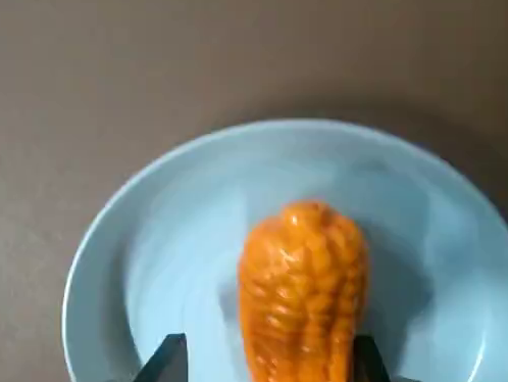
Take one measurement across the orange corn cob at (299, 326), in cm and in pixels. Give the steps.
Physical span: about 3.9 cm
Edges: (240, 326), (357, 326)
Apparent span = 357 - 240 = 117 px
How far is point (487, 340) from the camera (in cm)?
16.8
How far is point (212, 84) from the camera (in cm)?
14.6
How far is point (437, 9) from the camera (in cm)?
13.7
